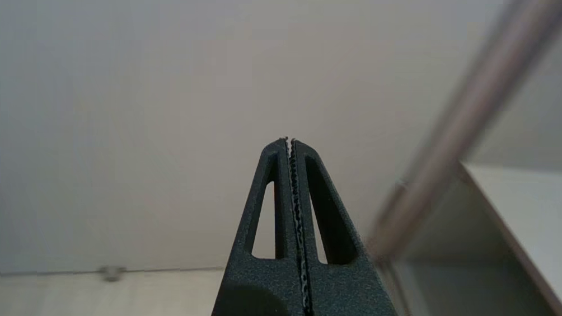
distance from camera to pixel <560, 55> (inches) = 21.3
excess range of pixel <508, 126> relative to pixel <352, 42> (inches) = 4.4
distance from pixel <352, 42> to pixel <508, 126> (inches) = 12.6
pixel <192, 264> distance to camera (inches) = 33.0
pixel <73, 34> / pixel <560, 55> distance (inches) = 26.3
